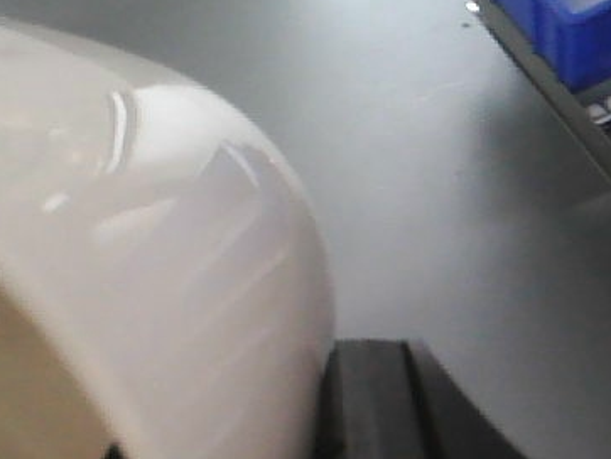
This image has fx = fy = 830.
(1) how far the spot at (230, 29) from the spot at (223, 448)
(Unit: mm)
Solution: Roughly 1655 mm
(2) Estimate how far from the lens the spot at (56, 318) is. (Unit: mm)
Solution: Roughly 74 mm
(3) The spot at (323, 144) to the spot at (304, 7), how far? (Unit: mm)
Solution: Roughly 377 mm
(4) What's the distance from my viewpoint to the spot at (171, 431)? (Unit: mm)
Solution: Roughly 80 mm
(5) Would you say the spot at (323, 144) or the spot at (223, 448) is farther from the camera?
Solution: The spot at (323, 144)
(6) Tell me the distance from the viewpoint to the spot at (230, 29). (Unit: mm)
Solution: Roughly 1678 mm
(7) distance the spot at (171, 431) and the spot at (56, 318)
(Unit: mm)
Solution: Roughly 16 mm
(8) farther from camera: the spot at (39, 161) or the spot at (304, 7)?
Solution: The spot at (304, 7)
